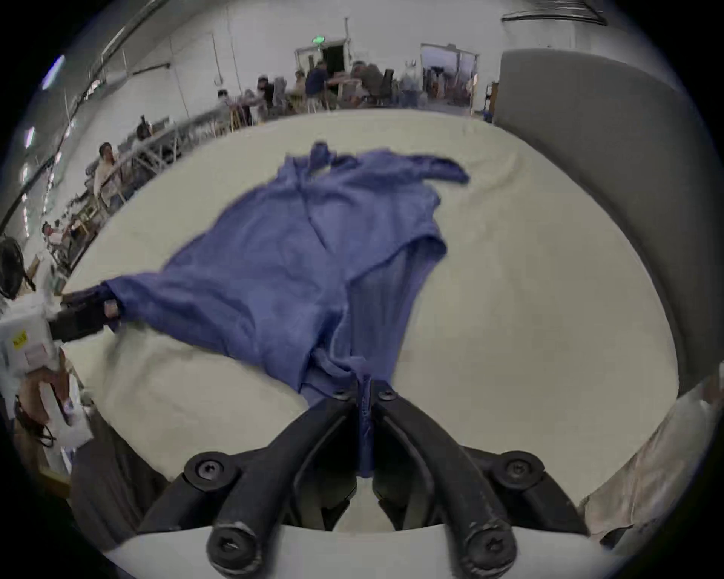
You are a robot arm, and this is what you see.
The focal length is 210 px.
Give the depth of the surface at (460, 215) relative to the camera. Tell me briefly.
Depth: 24.6 cm.
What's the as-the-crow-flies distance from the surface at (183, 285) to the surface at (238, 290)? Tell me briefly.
About 6.8 cm.
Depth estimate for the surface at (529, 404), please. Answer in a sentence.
It's 11.8 cm away.
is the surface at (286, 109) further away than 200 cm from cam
Yes
